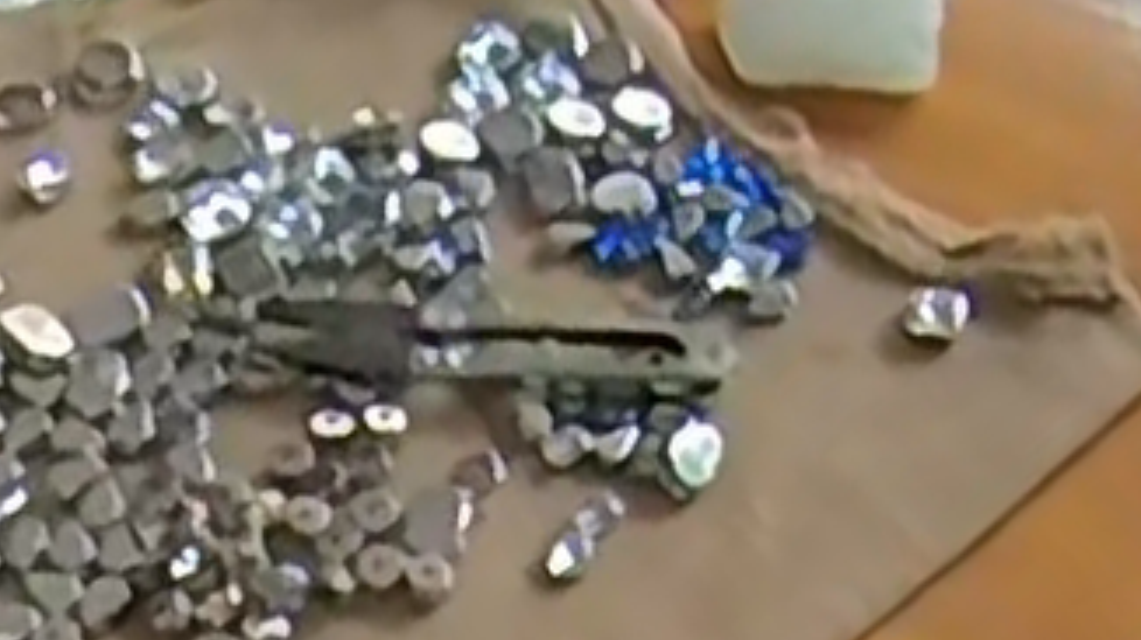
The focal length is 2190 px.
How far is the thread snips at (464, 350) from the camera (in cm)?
48.2
